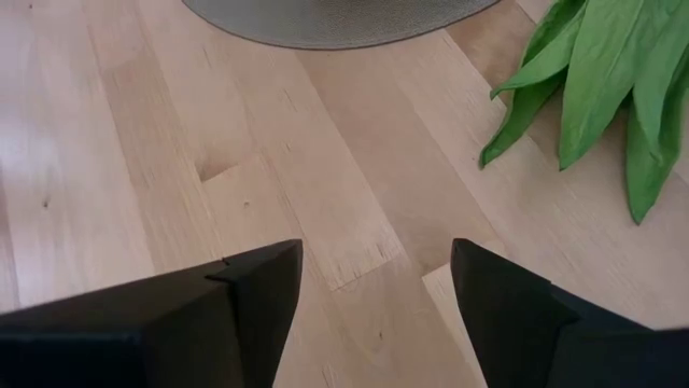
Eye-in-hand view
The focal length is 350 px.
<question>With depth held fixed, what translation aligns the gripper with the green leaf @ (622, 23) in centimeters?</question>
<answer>12.3 right / 7.3 up</answer>
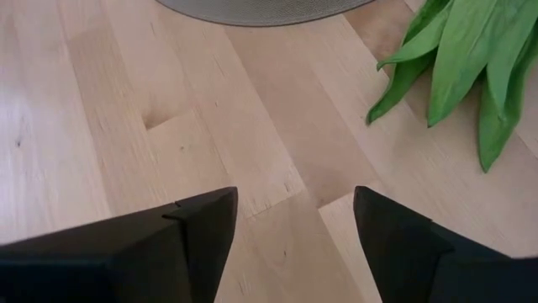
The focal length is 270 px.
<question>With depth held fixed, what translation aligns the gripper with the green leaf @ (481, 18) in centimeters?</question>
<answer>11.9 right / 7.3 up</answer>
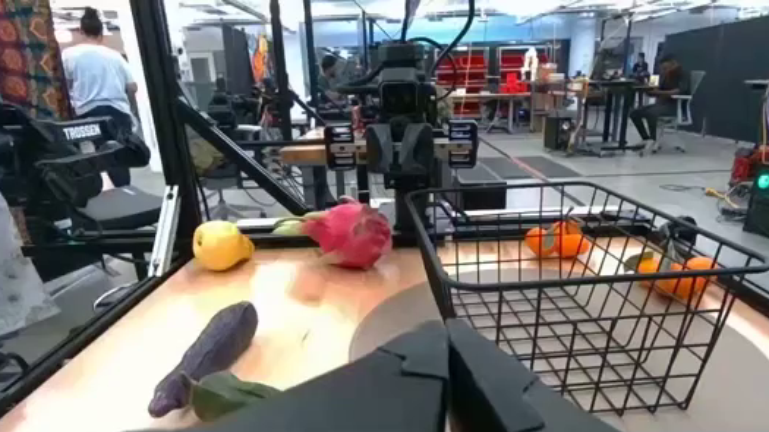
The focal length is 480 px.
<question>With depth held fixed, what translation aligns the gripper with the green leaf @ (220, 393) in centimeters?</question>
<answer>14.5 left / 16.0 down</answer>
